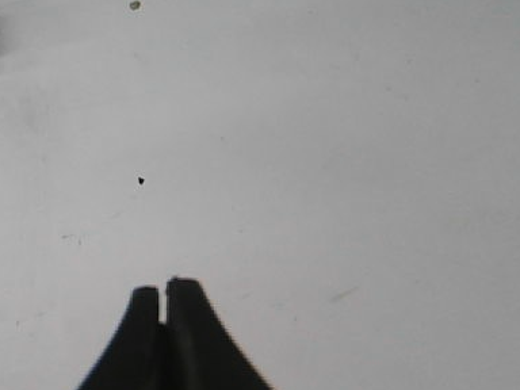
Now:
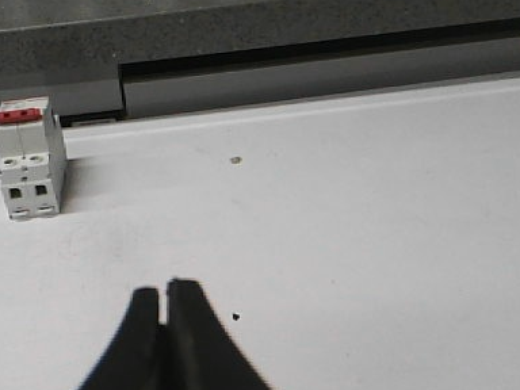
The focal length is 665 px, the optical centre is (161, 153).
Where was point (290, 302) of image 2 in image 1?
[186, 162]
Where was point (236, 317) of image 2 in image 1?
[141, 181]
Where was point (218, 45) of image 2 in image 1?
out of view
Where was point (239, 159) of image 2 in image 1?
[137, 3]
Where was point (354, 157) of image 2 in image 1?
out of view
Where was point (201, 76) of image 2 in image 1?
out of view
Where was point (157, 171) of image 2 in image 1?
[59, 22]
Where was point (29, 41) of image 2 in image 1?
out of view
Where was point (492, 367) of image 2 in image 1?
[341, 210]
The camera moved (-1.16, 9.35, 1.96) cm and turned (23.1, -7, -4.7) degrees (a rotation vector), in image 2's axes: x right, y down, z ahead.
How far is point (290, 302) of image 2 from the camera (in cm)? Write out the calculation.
Same point in image 1: (186, 162)
Lens distortion: small
Without the rotation = (186, 162) rotated by (-23.1, 7, 4.7) degrees = (263, 455)
Parallax in y = 455 - 302 = 153 px
Pixels from centre = 455 - 153 = 302 px
Depth = (focal length * move down - pixels from centre * move ahead) / parallax = (665 * 9.35 - 302 * 1.96) / 153 = (6217.75 - 591.92) / 153 = 5625.83 / 153 = 36.8 cm
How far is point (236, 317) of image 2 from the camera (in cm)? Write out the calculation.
Same point in image 1: (141, 181)
Lens distortion: small
Without the rotation = (141, 181) rotated by (-23.1, 7, 4.7) degrees = (211, 473)
Parallax in y = 473 - 317 = 156 px
Pixels from centre = 473 - 153 = 320 px
Depth = (focal length * move down - pixels from centre * move ahead) / parallax = (665 * 9.35 - 320 * 1.96) / 156 = (6217.75 - 627.2) / 156 = 5590.55 / 156 = 35.8 cm
